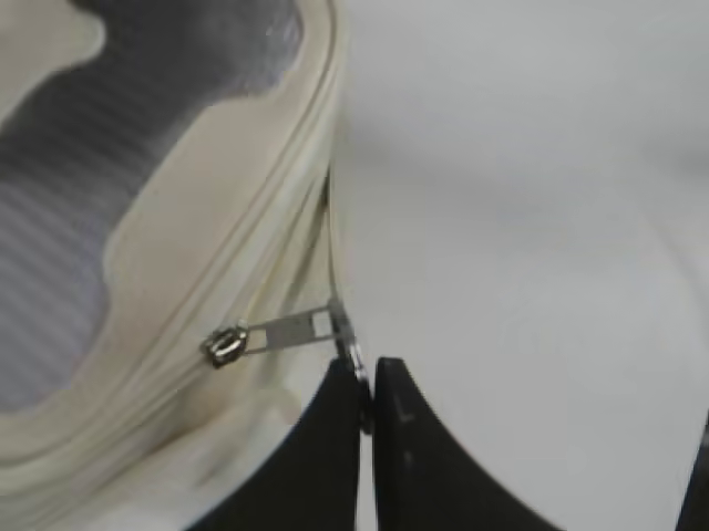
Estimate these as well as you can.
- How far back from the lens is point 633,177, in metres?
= 0.284
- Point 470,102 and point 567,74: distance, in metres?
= 0.059
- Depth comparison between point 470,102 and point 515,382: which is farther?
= point 470,102
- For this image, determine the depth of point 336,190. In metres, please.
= 0.285
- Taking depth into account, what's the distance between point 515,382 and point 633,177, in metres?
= 0.127
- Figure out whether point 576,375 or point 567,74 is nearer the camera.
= point 576,375
